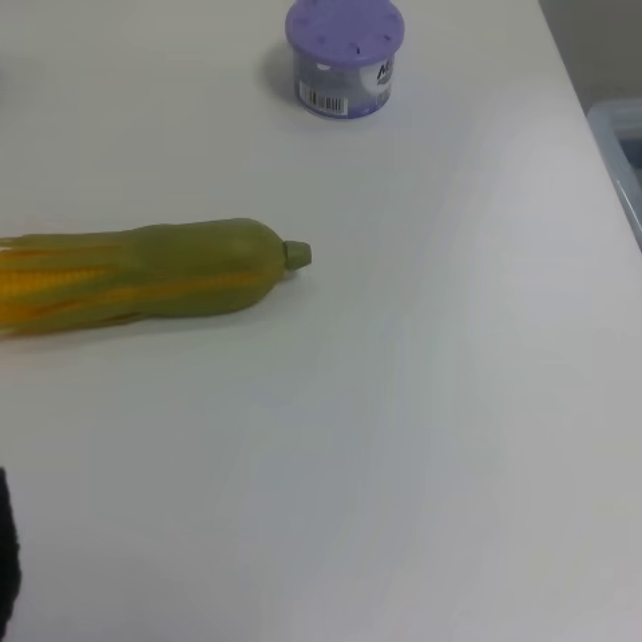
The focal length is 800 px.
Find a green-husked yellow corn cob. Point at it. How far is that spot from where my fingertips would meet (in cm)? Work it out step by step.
Where the fingertips would meet: pixel (364, 532), depth ≈ 12.0 cm
Green-husked yellow corn cob: pixel (109, 273), depth ≈ 41.4 cm
Forward = object depth - fingertip depth = 41.4 - 12.0 = 29.4 cm
Right of the fingertips ≈ -11.9 cm
Down from the fingertips ≈ -5.7 cm
Straight-line distance = √(forward² + right² + down²) = √(29.4² + (-11.9)² + (-5.7)²) = 32.2 cm
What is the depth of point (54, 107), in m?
0.546
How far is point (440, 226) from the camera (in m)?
0.493
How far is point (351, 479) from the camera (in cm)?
39.1
